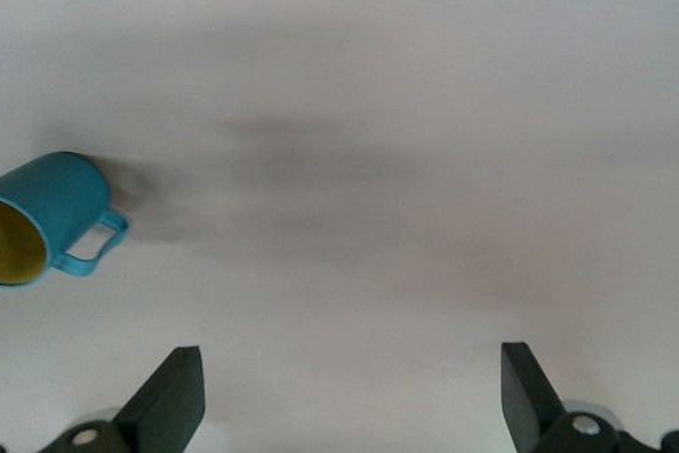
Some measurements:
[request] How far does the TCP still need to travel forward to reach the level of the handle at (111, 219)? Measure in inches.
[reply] Roughly 11.4 in ahead of the tips.
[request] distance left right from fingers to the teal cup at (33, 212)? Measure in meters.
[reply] Maybe 0.244 m to the left.
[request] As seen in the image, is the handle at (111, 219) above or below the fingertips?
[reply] The handle at (111, 219) appears above the fingertips in the image.
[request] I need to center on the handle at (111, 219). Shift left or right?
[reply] Pretty sure it's left.
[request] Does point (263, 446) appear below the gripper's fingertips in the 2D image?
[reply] Yes.
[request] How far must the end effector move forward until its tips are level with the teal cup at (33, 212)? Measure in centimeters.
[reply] It's 20.5 cm.
